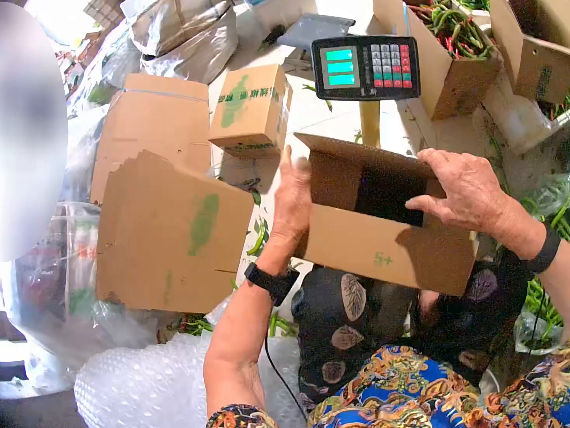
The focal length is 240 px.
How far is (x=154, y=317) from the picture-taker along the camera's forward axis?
68.0 cm

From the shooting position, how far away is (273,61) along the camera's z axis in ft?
3.027

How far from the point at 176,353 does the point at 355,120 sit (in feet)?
3.140

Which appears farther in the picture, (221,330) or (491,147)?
(491,147)

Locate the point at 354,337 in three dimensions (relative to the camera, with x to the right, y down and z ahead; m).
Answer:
(0.096, 0.180, 0.301)

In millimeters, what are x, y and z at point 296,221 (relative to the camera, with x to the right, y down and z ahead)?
(16, 10, 328)

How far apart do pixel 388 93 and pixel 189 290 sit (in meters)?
0.816

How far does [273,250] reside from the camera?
12.94 inches

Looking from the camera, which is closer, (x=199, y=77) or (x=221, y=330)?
(x=221, y=330)

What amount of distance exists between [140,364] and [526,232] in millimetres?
839

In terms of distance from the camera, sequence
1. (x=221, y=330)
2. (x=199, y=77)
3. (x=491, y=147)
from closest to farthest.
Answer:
(x=221, y=330) → (x=491, y=147) → (x=199, y=77)

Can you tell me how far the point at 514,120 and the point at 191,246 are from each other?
1.250 metres

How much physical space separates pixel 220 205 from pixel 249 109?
0.323 metres

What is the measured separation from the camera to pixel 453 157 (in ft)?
0.729

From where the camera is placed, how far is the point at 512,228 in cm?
16.2

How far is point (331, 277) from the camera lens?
0.329 metres

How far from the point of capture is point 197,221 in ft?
2.376

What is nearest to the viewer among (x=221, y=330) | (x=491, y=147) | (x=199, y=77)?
(x=221, y=330)

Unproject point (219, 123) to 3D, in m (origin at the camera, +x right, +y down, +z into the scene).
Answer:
(-0.230, -0.303, 0.748)

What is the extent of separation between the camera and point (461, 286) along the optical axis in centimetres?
27.8

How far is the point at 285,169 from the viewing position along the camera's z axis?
36.6cm

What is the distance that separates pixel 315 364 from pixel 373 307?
35.5cm
